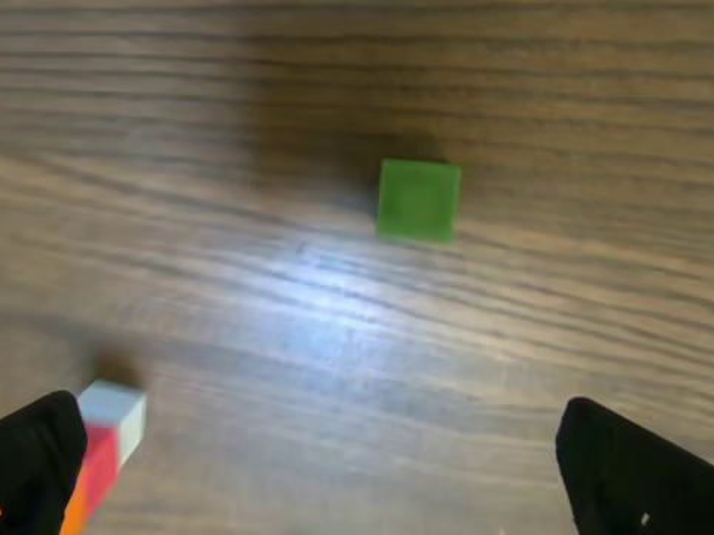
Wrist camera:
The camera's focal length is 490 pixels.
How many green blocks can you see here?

There is one green block.

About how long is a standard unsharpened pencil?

About 19 centimetres

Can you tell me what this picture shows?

A wooden surface seen from above with a green cube on it, a few white, red and orange blocks at the lower left, and two dark gripper fingers at the bottom edges.

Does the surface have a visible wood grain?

Yes, it does.

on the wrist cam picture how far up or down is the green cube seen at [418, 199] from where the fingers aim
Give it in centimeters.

up: 1.7 cm

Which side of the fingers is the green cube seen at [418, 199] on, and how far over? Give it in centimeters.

right: 3.3 cm

